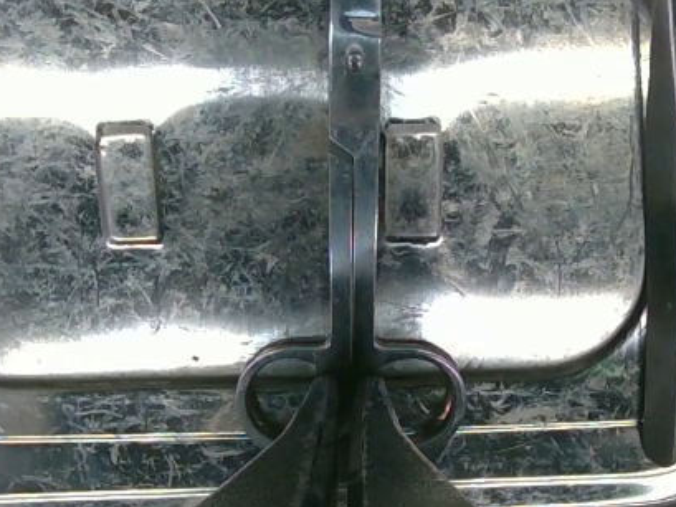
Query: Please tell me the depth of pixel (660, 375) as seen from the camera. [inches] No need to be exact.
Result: 6 inches.
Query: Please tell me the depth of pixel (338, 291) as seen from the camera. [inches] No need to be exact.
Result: 6 inches.
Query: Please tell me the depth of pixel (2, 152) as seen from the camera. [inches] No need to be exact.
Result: 5 inches.
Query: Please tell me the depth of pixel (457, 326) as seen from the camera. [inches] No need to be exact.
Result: 6 inches.
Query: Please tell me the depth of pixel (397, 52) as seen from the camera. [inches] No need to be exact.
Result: 5 inches.
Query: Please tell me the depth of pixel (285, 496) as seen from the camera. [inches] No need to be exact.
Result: 3 inches.
